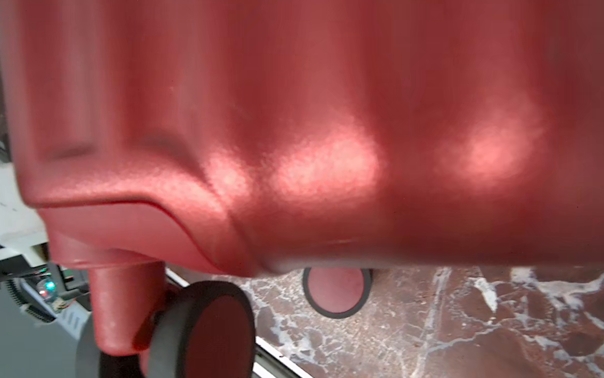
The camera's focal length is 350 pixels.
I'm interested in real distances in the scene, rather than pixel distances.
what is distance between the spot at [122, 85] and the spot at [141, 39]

1.0 centimetres

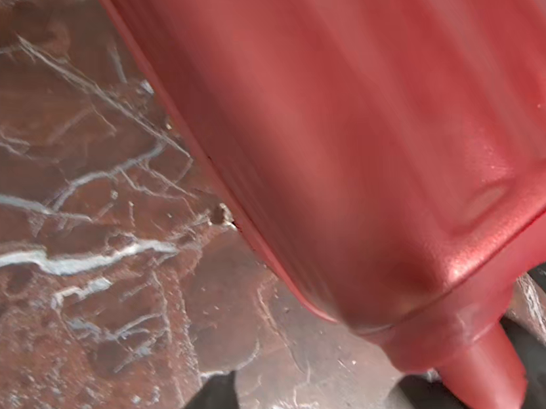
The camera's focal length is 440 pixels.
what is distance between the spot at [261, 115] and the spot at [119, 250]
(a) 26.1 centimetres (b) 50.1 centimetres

(a) 26.1 centimetres

